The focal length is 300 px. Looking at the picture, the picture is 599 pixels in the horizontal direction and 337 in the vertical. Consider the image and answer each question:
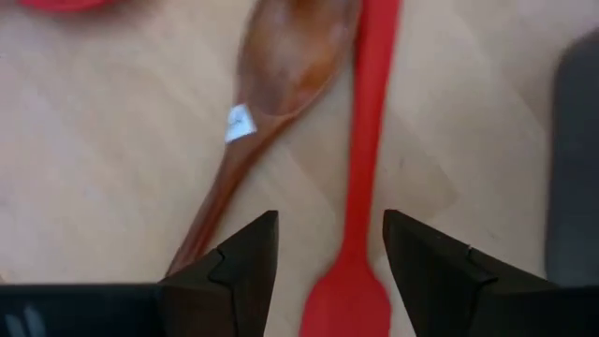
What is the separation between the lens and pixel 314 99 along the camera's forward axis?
0.133 meters

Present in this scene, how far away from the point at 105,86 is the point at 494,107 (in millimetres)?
172

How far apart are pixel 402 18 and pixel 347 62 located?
31 millimetres

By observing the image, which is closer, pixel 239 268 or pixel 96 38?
pixel 239 268

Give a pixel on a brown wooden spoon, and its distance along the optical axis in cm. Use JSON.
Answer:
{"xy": [267, 85], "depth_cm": 12.2}

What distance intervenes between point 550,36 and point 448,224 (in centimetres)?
9.2

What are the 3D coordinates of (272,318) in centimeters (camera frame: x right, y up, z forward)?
(-1.3, -6.6, 13.6)

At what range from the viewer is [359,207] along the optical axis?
13.0 centimetres

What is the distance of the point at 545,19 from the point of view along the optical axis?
130mm

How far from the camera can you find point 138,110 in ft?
0.442

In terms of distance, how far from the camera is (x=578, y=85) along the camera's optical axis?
4.78 inches

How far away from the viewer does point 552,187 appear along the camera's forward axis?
0.426 feet

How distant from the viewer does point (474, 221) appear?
5.21 inches

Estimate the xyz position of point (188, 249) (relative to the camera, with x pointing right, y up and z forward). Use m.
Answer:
(-0.049, -0.034, 0.132)

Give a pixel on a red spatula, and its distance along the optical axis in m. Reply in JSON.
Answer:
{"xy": [360, 159], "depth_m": 0.128}

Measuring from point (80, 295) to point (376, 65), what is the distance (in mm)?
122

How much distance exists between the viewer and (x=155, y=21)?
134mm
